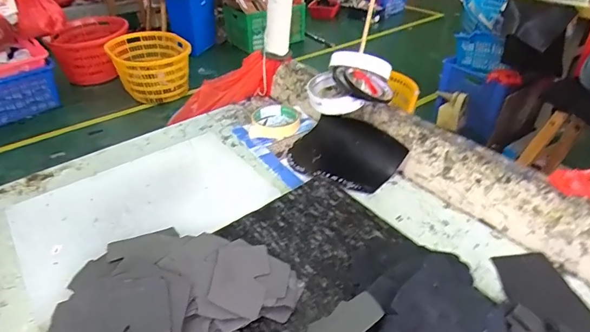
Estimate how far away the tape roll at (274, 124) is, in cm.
70.0
